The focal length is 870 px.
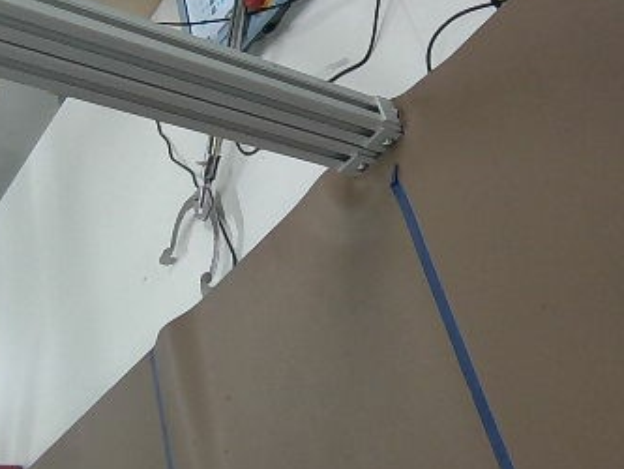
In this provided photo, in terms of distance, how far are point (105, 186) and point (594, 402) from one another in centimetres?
98.5

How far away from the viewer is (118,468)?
97.9 cm

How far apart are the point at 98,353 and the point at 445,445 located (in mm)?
796

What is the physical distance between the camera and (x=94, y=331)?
4.316 feet

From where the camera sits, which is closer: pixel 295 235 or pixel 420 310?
pixel 420 310

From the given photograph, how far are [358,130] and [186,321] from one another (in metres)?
0.33

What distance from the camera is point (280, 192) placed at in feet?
3.28

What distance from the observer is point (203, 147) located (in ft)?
3.77

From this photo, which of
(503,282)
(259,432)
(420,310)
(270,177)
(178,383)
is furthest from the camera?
(270,177)

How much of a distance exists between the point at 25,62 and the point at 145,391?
514 millimetres

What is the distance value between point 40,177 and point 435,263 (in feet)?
3.73

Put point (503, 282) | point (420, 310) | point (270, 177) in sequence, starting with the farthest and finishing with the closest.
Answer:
point (270, 177)
point (420, 310)
point (503, 282)

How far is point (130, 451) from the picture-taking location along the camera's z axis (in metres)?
0.96

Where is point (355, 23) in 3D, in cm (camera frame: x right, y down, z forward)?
(4.6, -22.9, 93.8)

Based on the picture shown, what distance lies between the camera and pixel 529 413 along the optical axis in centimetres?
57.2

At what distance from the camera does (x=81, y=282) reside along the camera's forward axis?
54.34 inches

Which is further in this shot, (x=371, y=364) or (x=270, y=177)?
(x=270, y=177)

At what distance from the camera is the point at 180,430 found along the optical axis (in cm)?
88.7

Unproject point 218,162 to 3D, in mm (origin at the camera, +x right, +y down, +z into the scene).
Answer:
(-118, -91, 1082)

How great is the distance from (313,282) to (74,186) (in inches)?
32.69

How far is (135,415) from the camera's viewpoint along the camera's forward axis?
96.7 cm

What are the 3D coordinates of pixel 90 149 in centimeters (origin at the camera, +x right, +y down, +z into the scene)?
(-37.3, -14.4, 143.7)

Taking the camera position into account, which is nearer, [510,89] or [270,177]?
[510,89]
